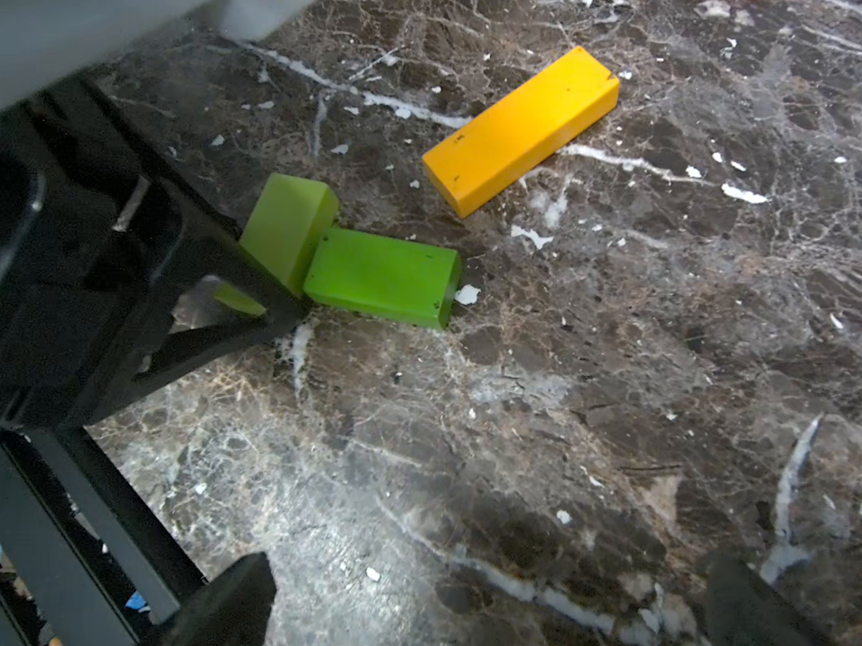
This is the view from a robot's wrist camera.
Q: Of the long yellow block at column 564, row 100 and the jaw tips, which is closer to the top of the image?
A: the long yellow block at column 564, row 100
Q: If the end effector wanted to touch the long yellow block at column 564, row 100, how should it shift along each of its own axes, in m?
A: right 0.034 / up 0.087 / forward 0.152
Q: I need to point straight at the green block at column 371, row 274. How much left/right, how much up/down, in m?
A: left 0.047 / up 0.027
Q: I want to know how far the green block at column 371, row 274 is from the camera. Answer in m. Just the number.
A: 0.177
